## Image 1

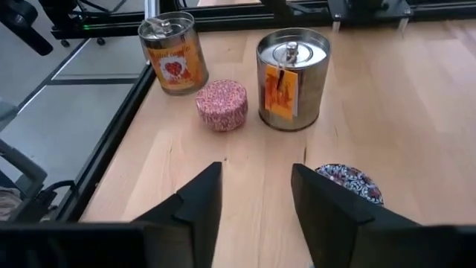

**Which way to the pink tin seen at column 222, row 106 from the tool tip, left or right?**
Confirmed: left.

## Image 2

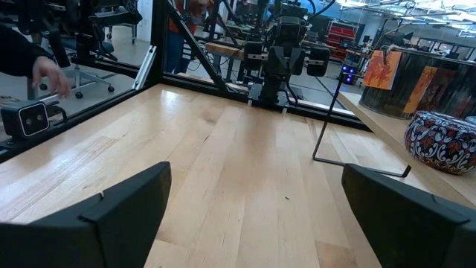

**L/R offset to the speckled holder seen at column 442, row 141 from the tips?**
Roughly 7.1 in right for the speckled holder seen at column 442, row 141.

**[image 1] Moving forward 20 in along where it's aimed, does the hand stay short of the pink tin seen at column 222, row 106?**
No

